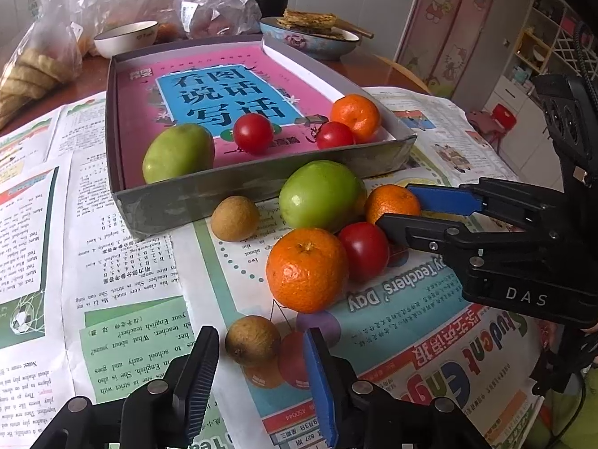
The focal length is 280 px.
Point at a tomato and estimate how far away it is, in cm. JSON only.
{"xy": [364, 242], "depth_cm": 14.2}
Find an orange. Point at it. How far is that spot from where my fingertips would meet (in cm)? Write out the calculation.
Where the fingertips would meet: at (262, 335), depth ≈ 13.1 cm
Orange: at (307, 266), depth ≈ 11.9 cm
Ahead = object depth - fingertip depth = 11.9 - 13.1 = -1.2 cm
Right of the fingertips ≈ 1.9 cm
Down from the fingertips ≈ -3.3 cm
Distance = √(ahead² + right² + down²) = √((-1.2)² + 1.9² + (-3.3)²) = 4.0 cm
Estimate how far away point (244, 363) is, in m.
0.114
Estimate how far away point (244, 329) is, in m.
0.114
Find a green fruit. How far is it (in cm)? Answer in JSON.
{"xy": [183, 149], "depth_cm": 13.2}
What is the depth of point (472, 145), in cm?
29.2
